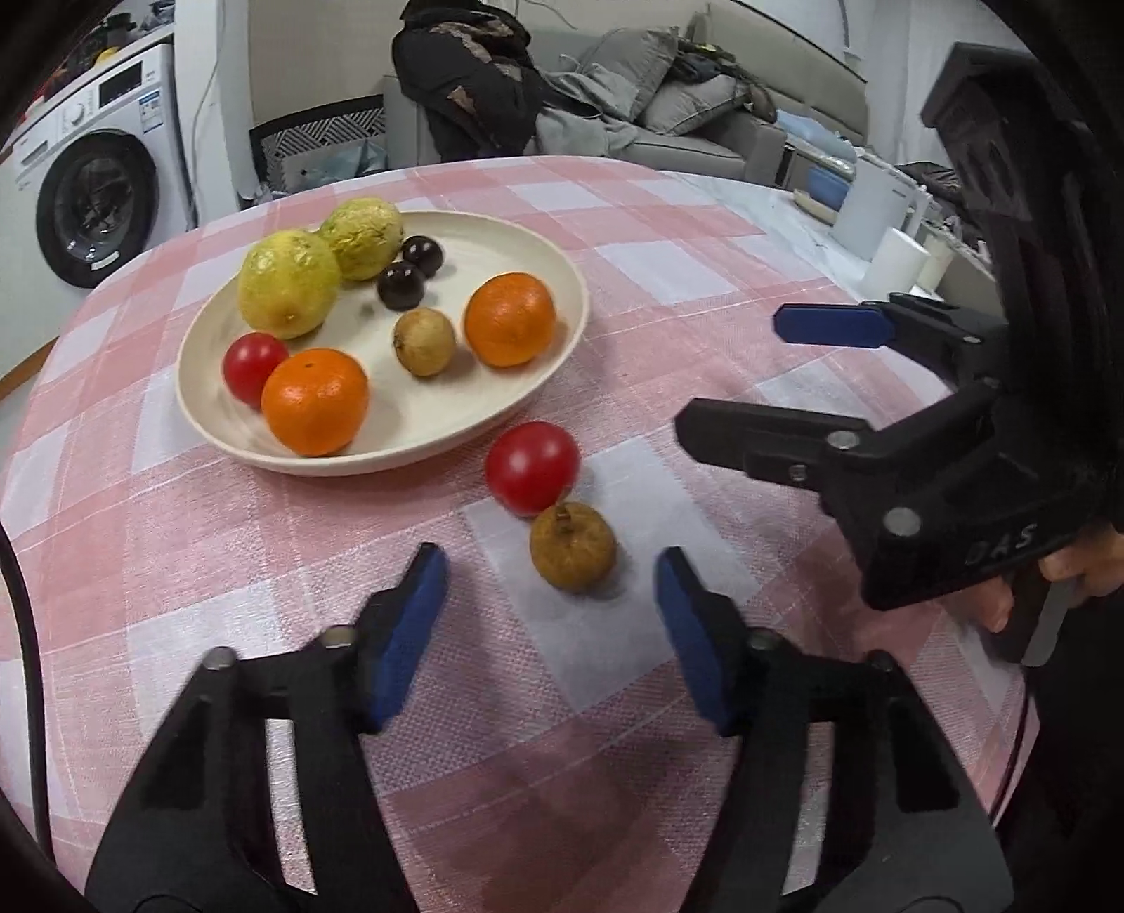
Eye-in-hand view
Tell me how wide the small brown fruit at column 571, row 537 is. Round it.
~2 centimetres
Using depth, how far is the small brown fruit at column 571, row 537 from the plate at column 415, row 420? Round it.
~8 centimetres
